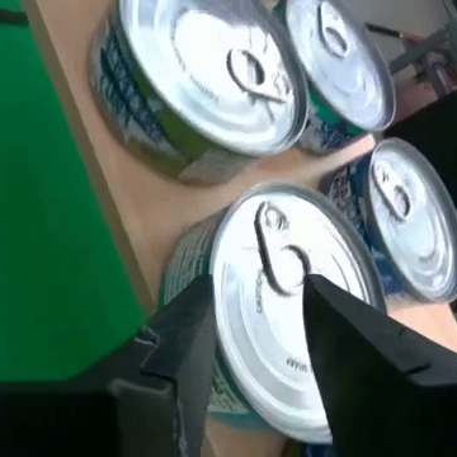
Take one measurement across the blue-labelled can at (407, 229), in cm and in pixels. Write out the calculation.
Real size: about 8.2 cm
Opposite edges: (364, 156), (450, 301)
Size in the image = sqrt((450 - 364)^2 + (301 - 156)^2) = 169 px
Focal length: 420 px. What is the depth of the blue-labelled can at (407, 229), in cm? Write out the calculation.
Depth = focal length * real size / size in the image = 420 * 8.2 / 169 = 20.4 cm
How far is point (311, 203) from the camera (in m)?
0.154
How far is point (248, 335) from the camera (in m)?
0.119
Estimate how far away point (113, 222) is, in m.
0.146
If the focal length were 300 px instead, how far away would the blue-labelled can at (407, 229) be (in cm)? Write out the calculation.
Depth = focal length * real size / size in the image = 300 * 8.2 / 169 = 14.6 cm
